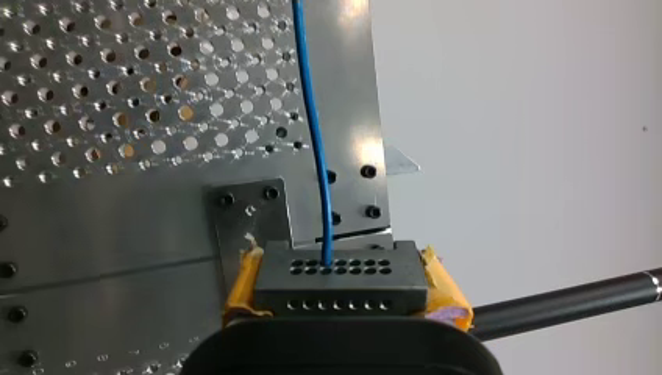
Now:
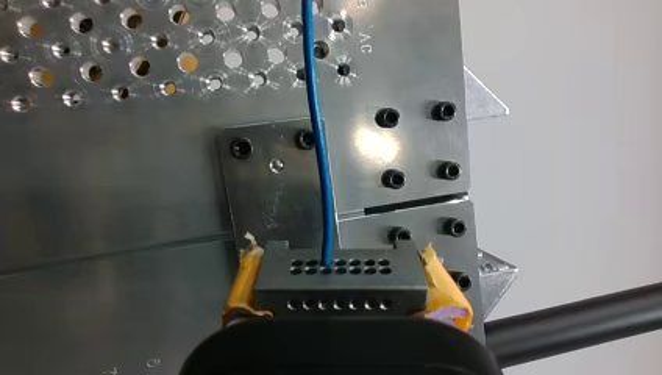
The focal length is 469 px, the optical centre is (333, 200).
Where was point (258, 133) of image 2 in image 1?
[237, 189]
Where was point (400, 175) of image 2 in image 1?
[338, 215]
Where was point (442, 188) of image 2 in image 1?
[368, 224]
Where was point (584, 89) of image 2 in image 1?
[483, 148]
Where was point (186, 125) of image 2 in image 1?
[189, 184]
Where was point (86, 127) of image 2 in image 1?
[122, 186]
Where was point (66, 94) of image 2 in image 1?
[109, 165]
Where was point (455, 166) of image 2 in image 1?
[376, 209]
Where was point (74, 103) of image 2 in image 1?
[114, 171]
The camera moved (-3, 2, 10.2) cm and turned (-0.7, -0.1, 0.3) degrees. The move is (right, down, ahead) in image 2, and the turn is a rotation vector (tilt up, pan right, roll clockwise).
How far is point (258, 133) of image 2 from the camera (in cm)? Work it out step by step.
Match in image 1: (237, 189)
Lens distortion: small
With the camera's turn undone = (237, 189) rotated by (0.7, 0.1, -0.3) degrees = (238, 184)
Parallax in y = 184 - 133 = 51 px
Pixels from centre = 184 - 200 = -16 px
Depth = (focal length · move down - pixels from centre · move ahead) / parallax = (469 · 2 - (-16) · 10.2) / 51 = (938 - (-163.2)) / 51 = 1101.2 / 51 = 21.6 cm
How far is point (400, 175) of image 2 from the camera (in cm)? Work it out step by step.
Match in image 1: (338, 215)
Lens distortion: small
With the camera's turn undone = (338, 215) rotated by (0.7, 0.1, -0.3) degrees = (339, 209)
Parallax in x = 339 - 400 = -61 px
Pixels from centre = 339 - 333 = 6 px
Depth = (focal length · move right - pixels from centre · move ahead) / parallax = (469 · (-3) - 6 · 10.2) / (-61) = (-1407 - 61.2) / (-61) = -1468.2 / (-61) = 24.1 cm
